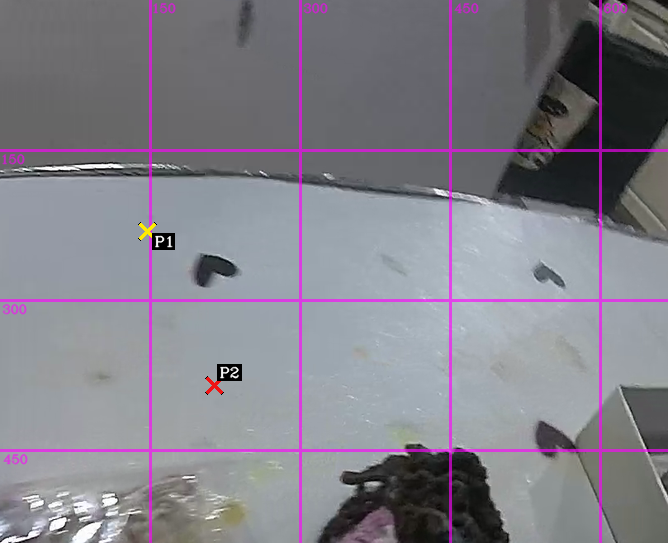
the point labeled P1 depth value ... 15.4 in.
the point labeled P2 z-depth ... 12.0 in.
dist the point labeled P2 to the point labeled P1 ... 5.3 in.
